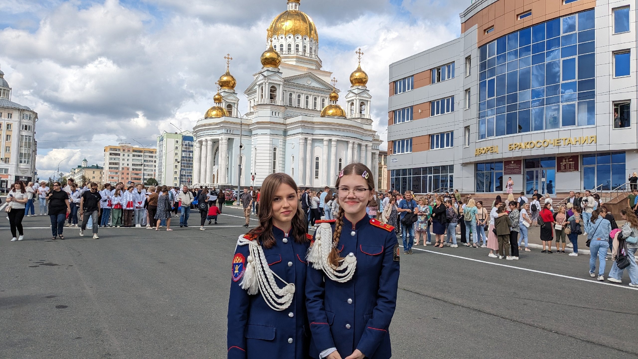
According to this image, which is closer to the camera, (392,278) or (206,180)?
(392,278)

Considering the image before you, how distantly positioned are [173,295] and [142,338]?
2.12m

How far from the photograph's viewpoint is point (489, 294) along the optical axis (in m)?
8.02

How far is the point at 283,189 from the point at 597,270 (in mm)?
11009

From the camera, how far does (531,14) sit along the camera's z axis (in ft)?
96.8

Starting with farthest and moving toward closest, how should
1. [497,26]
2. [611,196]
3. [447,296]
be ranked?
[497,26]
[611,196]
[447,296]

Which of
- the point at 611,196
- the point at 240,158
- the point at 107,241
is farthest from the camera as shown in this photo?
the point at 240,158

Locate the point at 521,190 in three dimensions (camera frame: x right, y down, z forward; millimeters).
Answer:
(13960, 730, 31203)

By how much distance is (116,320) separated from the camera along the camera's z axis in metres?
5.89

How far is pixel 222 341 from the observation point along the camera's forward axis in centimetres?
523

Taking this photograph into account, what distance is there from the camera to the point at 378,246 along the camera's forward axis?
281cm

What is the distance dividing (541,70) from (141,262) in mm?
27678

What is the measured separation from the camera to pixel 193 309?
255 inches

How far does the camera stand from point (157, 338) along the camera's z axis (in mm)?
5234

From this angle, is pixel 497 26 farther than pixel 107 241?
Yes

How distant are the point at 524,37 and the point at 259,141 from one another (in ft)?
121

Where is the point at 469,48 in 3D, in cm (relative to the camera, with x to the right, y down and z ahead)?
(1191, -1033, 3584)

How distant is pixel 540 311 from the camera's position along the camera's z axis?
6.89 m

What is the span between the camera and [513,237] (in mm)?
13109

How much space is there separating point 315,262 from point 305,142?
185 ft

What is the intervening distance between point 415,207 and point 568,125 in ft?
61.5

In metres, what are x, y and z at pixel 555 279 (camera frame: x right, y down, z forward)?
(5.08, 2.14, 9.74)

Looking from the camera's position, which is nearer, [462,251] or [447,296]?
[447,296]
